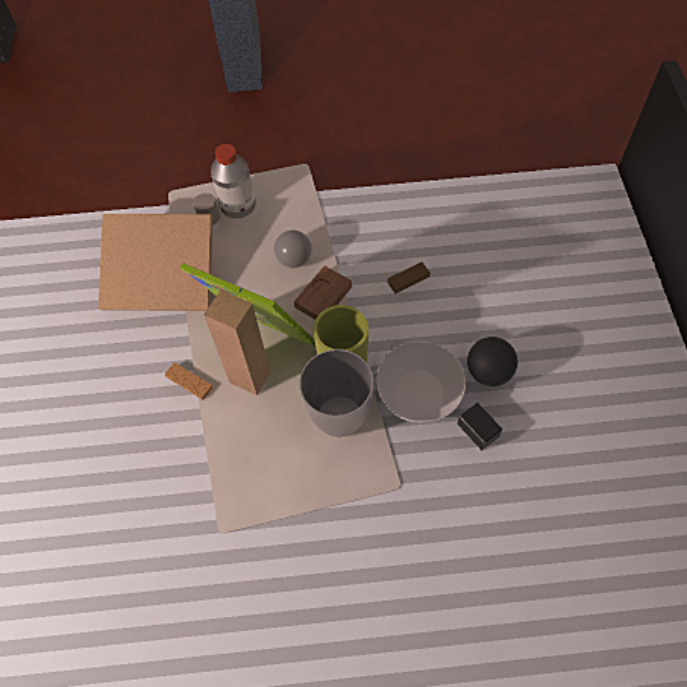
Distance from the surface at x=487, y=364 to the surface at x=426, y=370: 4 in
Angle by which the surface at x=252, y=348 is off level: 90°
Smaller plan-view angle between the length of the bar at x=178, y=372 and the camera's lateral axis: 33°
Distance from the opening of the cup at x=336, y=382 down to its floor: 4 in
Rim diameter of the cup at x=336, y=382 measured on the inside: 3 in
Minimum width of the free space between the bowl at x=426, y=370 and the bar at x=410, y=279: 4 in
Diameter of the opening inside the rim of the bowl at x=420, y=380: 5 in
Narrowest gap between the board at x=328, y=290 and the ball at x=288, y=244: 1 in
